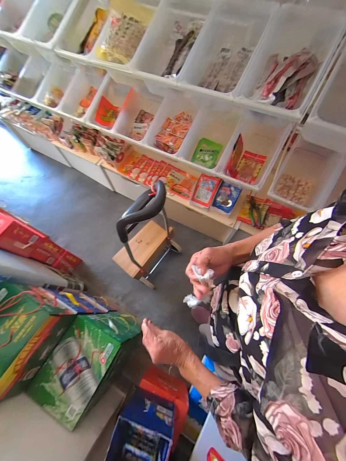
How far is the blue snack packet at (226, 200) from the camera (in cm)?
103.6
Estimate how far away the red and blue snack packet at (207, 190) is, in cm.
106.0
